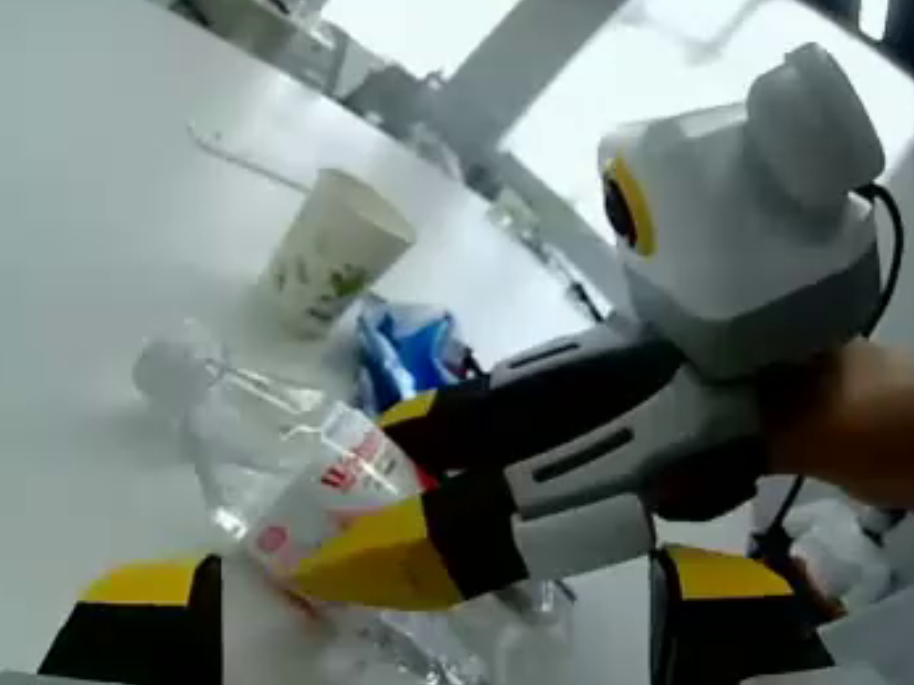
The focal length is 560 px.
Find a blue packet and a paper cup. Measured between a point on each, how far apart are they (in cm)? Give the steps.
Blue packet: pixel (404, 354), depth ≈ 32.2 cm
Paper cup: pixel (338, 248), depth ≈ 28.4 cm
Difference in the image plane ≈ 6.5 cm
Depth difference = 32.2 - 28.4 = 3.8 cm
Total distance = √(difference in the image plane² + depth difference²) = √(6.5² + 3.8²) = 7.5 cm
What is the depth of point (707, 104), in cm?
239.6
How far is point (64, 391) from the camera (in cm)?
16.8
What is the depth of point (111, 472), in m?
0.16
